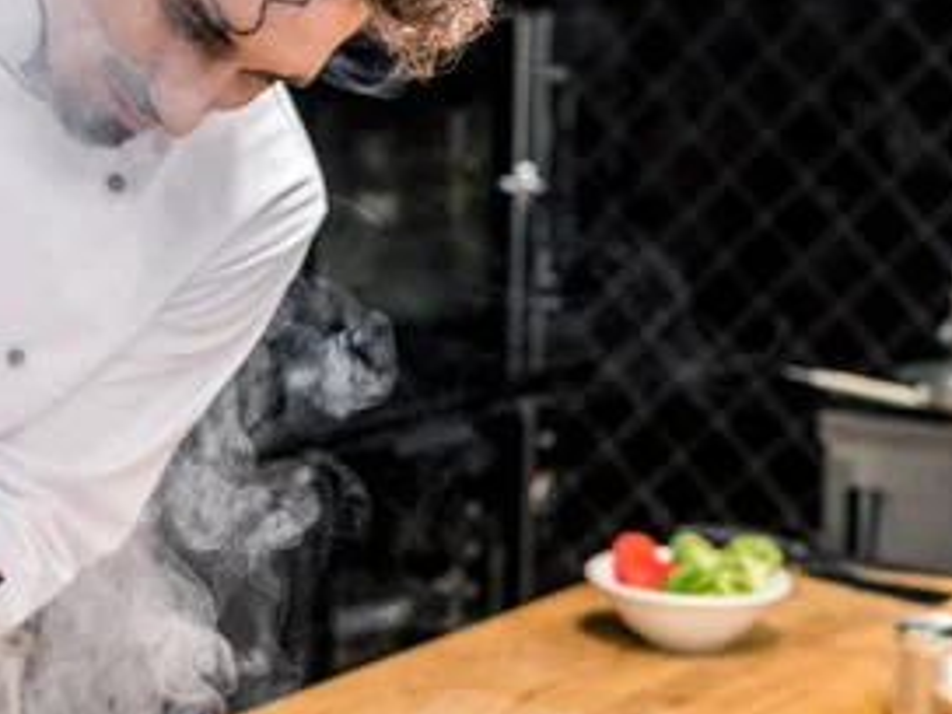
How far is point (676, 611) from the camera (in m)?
2.51
